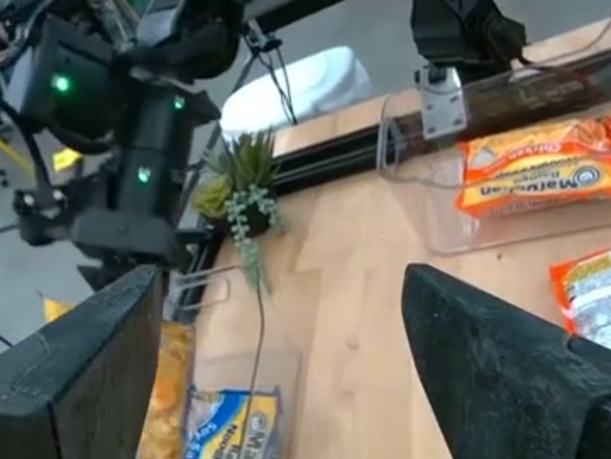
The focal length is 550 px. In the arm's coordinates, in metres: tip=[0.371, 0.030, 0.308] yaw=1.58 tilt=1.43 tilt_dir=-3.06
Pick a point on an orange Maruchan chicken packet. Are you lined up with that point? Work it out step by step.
Orange Maruchan chicken packet: at (539, 166)
Spot straight below the gripper: below the image
Offset right in the image ≈ 0.147 m
Offset up in the image ≈ 0.322 m
Image right, in the arm's axes = (cos(yaw), sin(yaw)) = (cos(1.58), sin(1.58)) = (-0.009, 1.000)
Image up, in the arm's axes = (-sin(yaw), cos(yaw)) = (-1.000, -0.009)
Move = offset right * image right + offset up * image up = 0.147 * (-0.009, 1.000) + 0.322 * (-1.000, -0.009) = (-0.323, 0.144) m
New position = tip + move = (0.371, 0.030) + (-0.323, 0.144) = (0.048, 0.174) m
Distance to move = sqrt((-0.323)^2 + 0.144^2) = 0.354 m
Lined up (within 0.02 m)? 0.354 >= 0.02, so no
